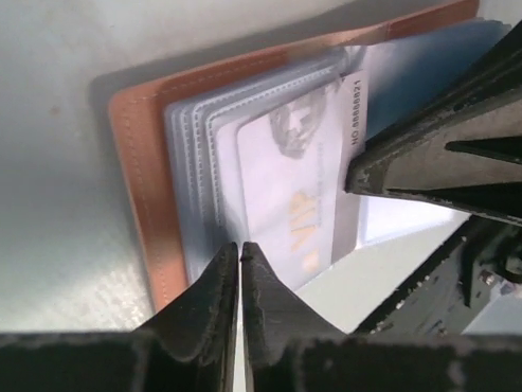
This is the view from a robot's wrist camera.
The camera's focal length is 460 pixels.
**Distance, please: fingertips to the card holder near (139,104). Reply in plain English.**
The distance separating the card holder near (139,104) from the fingertips is 57 mm.

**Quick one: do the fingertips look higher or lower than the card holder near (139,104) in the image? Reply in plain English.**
In the image, the fingertips appear lower than the card holder near (139,104).

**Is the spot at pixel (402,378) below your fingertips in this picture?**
Yes.

